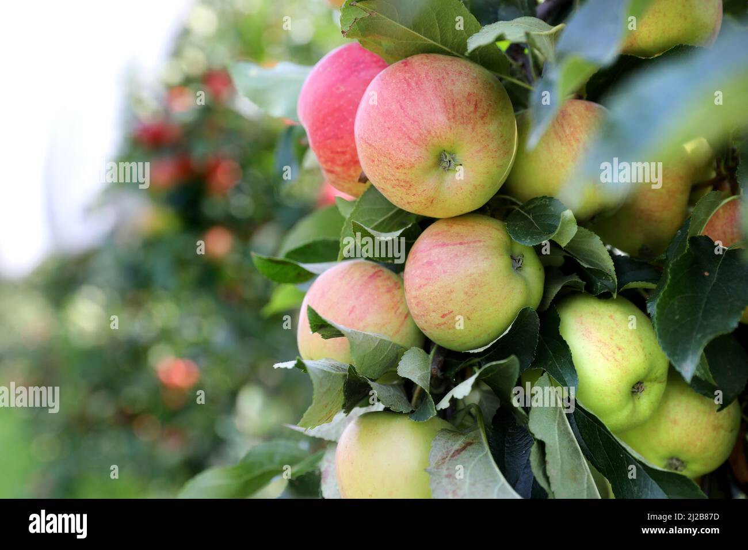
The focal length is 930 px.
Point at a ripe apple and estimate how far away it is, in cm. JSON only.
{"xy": [436, 134], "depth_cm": 39.6}
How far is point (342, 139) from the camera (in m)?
0.450
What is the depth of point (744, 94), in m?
0.268
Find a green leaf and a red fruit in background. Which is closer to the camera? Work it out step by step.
Green leaf: pixel (252, 472), depth ~ 51.0 cm
Red fruit in background: pixel (338, 112), depth ~ 44.8 cm
Comparison: 44.8 < 51.0
Answer: red fruit in background
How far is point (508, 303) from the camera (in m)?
0.398
